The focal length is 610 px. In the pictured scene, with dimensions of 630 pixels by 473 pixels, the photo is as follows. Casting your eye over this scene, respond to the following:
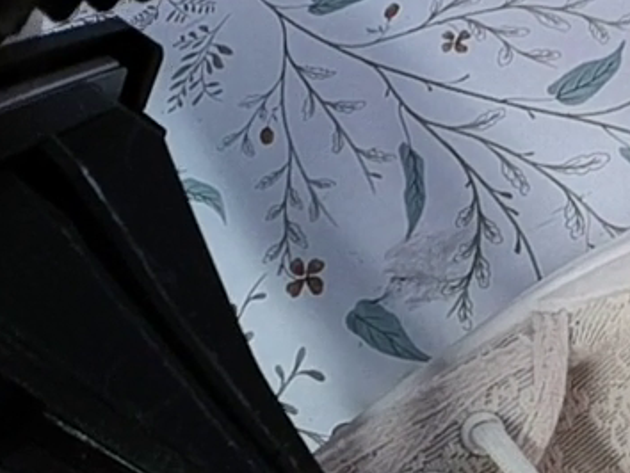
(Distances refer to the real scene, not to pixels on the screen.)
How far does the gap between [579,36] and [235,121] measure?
0.445 feet

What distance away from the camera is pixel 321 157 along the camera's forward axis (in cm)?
21.7

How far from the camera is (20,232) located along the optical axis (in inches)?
2.90

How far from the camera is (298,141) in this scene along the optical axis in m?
0.225

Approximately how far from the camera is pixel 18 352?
0.068 meters

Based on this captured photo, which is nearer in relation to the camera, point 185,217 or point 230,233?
point 185,217

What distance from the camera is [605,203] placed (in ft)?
0.556

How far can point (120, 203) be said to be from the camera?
0.281ft

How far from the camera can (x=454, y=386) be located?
0.120 metres

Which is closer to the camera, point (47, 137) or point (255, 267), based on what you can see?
point (47, 137)

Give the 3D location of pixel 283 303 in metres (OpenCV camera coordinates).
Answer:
(-0.010, 0.022, 0.200)

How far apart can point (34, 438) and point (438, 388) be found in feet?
0.266

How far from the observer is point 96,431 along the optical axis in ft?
0.247

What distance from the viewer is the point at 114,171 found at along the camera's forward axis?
0.287ft

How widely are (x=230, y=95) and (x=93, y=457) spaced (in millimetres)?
179

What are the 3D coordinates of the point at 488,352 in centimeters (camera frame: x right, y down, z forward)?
(3.6, 2.4, 12.1)

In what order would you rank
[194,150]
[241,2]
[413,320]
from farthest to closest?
[241,2], [194,150], [413,320]

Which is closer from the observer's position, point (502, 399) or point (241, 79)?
point (502, 399)

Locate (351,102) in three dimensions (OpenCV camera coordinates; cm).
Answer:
(1.3, -5.0, 22.2)

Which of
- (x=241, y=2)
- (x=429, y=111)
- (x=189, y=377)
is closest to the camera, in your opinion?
(x=189, y=377)

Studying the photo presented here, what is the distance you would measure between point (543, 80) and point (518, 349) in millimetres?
114

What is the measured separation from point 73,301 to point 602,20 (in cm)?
20.0

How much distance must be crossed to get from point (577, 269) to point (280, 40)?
6.75 inches
